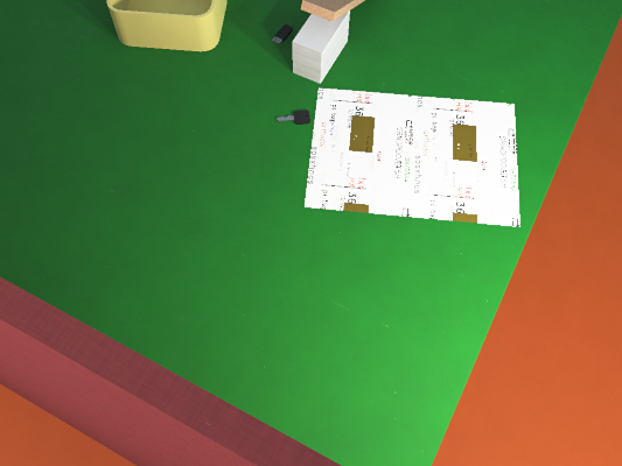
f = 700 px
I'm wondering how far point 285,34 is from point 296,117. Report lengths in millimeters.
160
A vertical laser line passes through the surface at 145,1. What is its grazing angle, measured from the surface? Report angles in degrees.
90
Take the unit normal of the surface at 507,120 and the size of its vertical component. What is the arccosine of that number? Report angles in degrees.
0
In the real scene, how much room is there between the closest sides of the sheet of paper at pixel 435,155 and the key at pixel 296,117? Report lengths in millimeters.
6
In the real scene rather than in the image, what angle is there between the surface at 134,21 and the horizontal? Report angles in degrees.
90
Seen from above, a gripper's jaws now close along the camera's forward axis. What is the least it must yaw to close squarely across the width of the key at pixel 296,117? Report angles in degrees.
6
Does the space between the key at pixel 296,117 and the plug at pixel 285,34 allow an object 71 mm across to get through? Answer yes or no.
Yes
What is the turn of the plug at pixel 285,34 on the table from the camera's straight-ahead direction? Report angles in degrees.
31
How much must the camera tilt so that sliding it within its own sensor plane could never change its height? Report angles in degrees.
27
